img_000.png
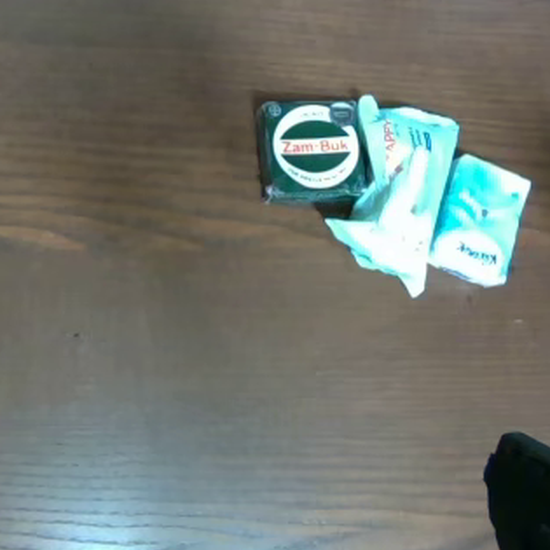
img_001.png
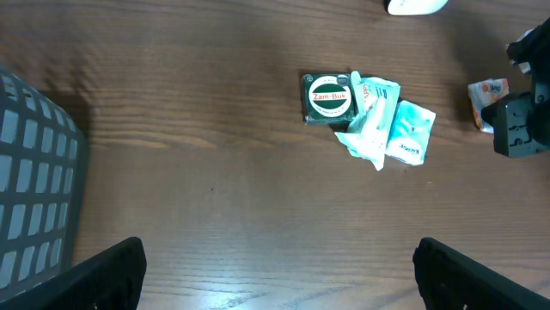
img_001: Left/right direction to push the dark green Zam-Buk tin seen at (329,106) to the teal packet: right.
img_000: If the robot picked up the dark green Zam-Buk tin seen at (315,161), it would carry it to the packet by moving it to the right in the frame.
